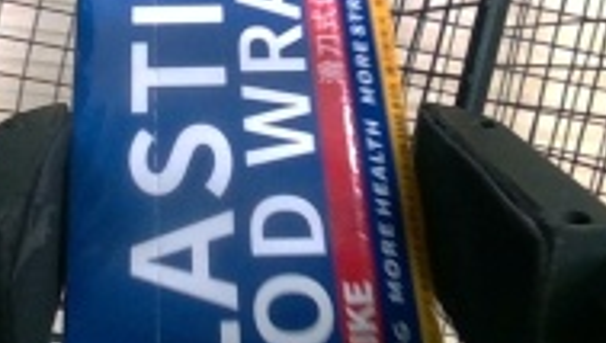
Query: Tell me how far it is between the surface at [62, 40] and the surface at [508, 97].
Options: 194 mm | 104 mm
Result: 194 mm
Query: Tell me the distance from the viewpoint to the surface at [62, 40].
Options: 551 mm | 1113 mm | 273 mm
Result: 273 mm
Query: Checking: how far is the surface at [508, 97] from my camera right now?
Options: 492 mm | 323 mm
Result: 323 mm
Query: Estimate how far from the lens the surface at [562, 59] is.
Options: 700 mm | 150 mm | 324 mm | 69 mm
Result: 324 mm
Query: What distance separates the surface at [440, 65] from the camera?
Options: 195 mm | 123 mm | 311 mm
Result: 311 mm
